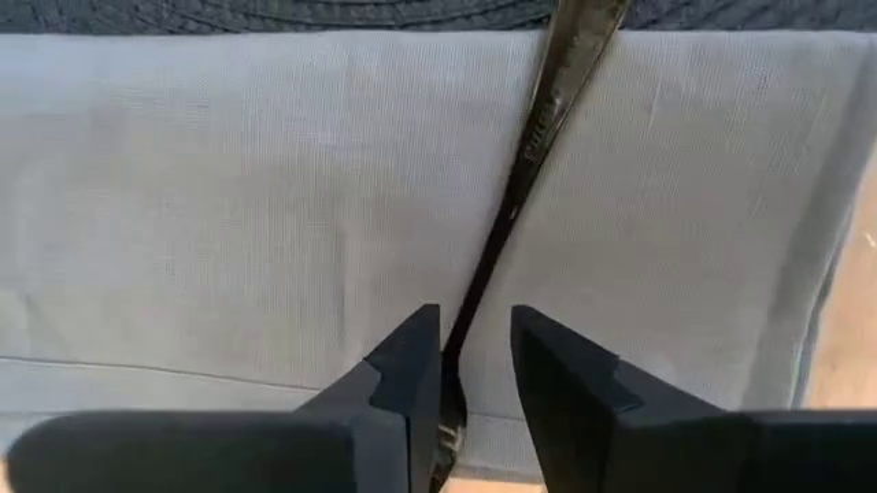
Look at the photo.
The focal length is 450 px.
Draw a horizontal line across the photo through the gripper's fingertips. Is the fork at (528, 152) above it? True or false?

true

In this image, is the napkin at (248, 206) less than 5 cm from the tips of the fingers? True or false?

false

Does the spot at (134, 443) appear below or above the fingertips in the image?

below

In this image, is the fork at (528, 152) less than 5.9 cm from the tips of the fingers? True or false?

true

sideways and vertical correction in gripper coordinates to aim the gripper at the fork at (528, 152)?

right 1.0 cm / up 4.1 cm

